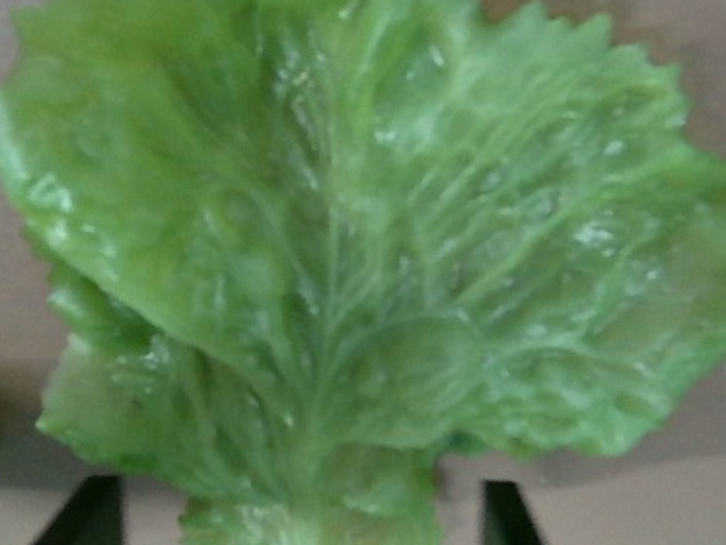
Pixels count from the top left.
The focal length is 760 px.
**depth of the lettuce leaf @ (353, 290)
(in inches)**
Close to 4 in.

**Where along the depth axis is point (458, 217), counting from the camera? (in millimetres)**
I'd say 108 mm.

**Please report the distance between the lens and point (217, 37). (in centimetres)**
About 10 cm from the camera.

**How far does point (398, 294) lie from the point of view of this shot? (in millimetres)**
Looks like 114 mm.

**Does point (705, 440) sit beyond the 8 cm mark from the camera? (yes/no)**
yes

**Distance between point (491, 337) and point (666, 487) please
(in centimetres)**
My estimate is 7 cm.

